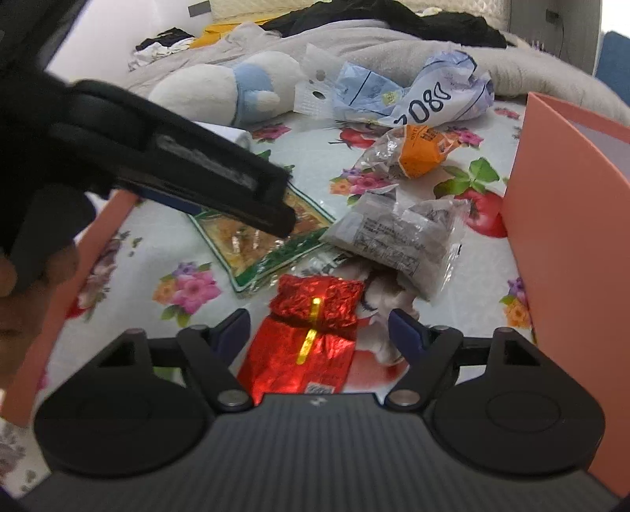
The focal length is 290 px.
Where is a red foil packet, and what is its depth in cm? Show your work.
Location: (302, 347)
Endpoints: (256, 334), (353, 350)
Apparent span = √((353 − 256)² + (350 − 334)²) = 98 px
Actual span ≈ 5.6 cm
Depth = focal length × actual span / apparent span = 290 × 5.6 / 98 = 16.6 cm
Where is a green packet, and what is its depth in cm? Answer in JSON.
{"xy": [250, 255], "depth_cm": 21.7}
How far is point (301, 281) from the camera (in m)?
0.179
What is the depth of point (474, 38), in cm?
46.6
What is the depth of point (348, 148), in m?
0.314
